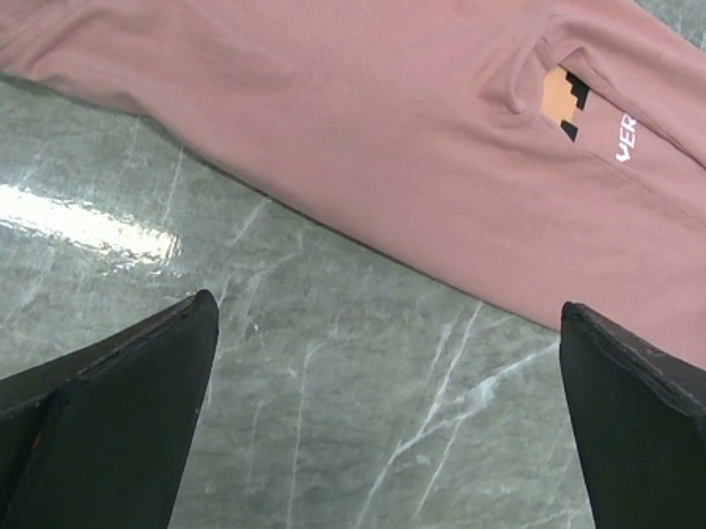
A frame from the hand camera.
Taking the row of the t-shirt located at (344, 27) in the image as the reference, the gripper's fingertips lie below it.
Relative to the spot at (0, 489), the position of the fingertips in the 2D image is higher.
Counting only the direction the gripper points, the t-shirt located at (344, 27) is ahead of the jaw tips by 22.8 cm.
